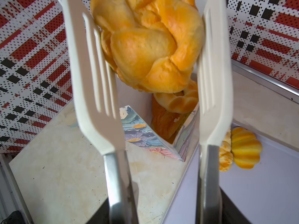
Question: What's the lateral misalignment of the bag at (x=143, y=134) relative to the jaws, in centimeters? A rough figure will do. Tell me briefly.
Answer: Something like 3 cm left.

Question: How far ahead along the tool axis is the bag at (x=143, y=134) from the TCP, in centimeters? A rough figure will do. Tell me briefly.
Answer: 10 cm forward.

